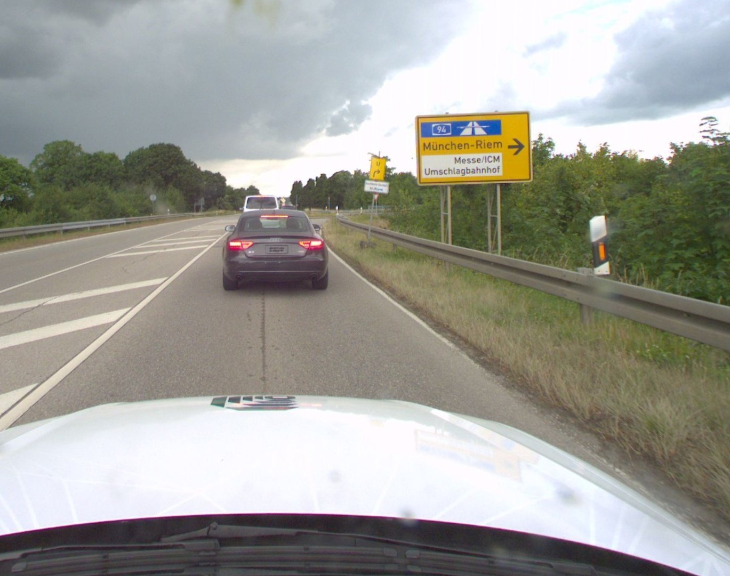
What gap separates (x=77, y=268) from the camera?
11.2 meters

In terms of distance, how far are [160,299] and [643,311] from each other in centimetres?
616

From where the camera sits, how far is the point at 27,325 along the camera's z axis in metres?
5.97

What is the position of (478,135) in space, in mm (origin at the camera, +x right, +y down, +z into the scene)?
(2324, -3249, 11540)

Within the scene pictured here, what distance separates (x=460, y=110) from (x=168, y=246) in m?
11.4

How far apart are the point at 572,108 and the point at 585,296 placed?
22.6ft

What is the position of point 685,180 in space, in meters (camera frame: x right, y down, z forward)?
(3.65, -1.32, 7.00)

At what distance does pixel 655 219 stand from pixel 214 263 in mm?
9016

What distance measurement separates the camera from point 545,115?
1137 centimetres

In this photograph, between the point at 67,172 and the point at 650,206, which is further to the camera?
the point at 67,172

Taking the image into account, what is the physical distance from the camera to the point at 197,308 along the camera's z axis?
7.43m

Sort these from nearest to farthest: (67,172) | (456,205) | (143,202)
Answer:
(456,205)
(143,202)
(67,172)

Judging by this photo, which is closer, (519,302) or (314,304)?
(519,302)

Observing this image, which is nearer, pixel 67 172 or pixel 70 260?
pixel 70 260

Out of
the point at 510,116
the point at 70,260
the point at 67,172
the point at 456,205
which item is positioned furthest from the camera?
the point at 67,172

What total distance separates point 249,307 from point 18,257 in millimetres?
10531

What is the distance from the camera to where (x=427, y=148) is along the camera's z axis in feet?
37.5

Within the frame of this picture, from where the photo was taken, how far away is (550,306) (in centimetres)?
706

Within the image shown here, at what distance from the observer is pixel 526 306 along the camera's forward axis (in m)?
6.78

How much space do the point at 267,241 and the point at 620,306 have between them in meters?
4.65

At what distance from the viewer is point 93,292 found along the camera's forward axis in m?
8.30

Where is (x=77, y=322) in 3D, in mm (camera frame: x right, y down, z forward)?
(-3734, 490, 6243)

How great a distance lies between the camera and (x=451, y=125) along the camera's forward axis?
36.9 feet
